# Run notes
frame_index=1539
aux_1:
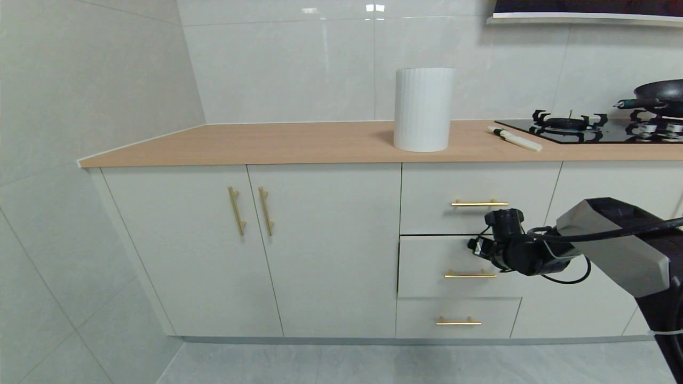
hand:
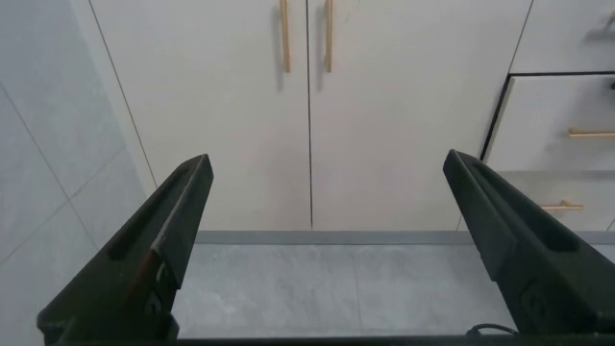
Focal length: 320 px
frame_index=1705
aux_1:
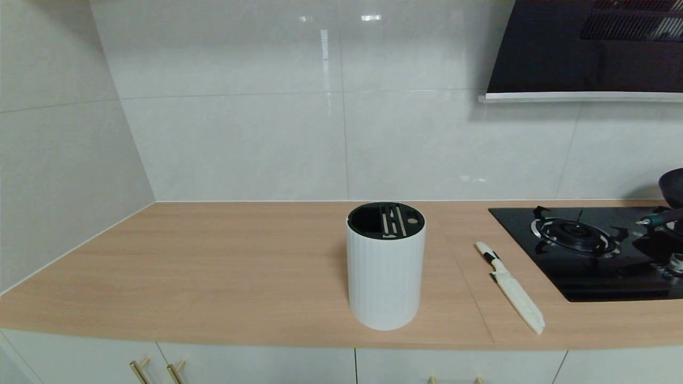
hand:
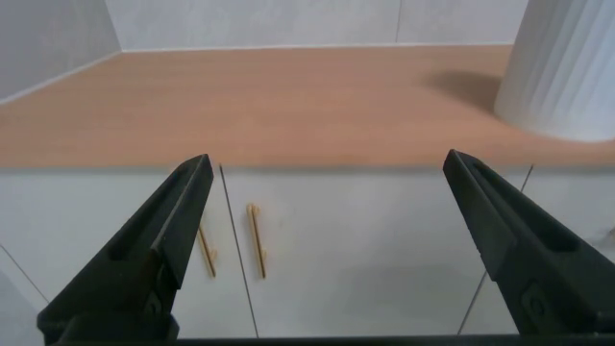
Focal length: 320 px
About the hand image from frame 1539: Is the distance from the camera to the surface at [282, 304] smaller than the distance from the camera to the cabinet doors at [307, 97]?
no

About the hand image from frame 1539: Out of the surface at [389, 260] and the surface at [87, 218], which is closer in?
the surface at [87, 218]

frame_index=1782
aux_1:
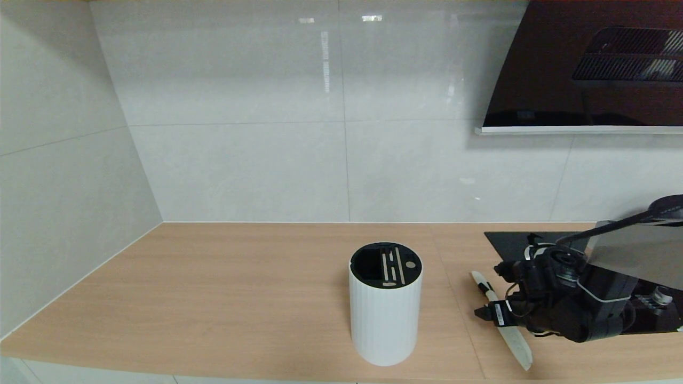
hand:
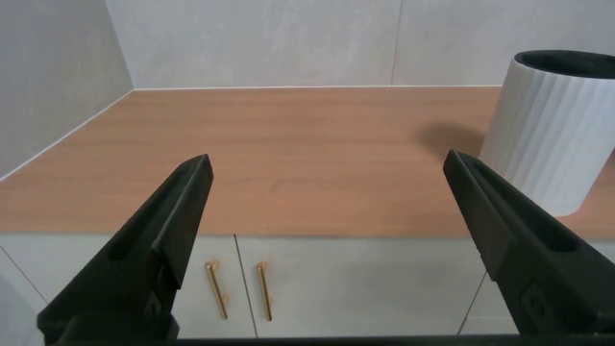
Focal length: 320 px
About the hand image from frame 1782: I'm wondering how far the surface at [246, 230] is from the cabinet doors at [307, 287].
18.4 cm

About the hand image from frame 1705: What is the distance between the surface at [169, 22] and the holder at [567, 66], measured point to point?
91.7 cm

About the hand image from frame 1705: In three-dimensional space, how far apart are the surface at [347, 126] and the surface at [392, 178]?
9.6 cm

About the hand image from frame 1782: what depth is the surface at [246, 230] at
44.7 cm

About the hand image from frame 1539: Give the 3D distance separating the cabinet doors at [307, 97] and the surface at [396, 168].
29.4 cm

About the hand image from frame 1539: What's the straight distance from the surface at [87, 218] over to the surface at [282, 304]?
52.6 cm

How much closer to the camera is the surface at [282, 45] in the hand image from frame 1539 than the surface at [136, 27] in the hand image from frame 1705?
25.3 cm

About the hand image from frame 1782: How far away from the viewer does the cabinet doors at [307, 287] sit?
55.4 cm

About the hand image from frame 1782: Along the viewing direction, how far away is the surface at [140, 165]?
59.4 cm

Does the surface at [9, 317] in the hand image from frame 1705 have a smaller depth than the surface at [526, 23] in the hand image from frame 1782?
yes

